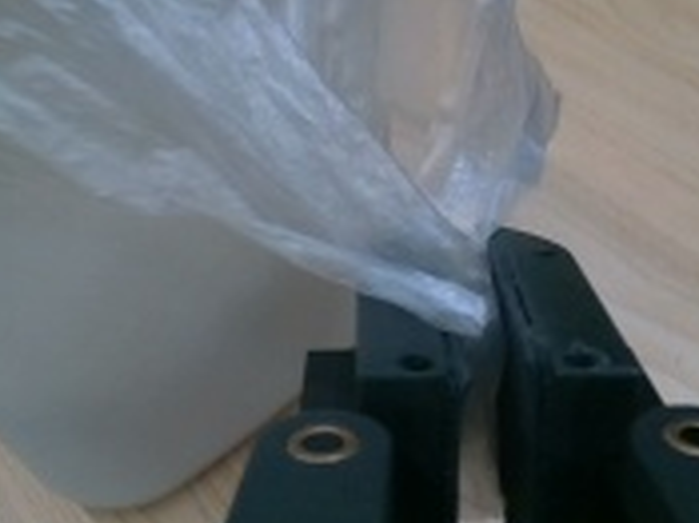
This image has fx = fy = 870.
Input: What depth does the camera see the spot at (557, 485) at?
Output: approximately 0.078 meters
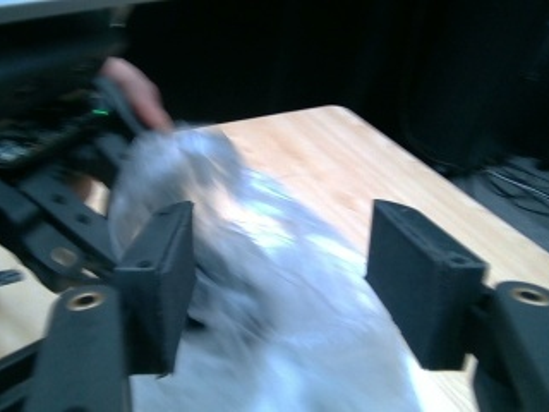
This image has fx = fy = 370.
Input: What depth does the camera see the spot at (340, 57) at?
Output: approximately 1.564 meters
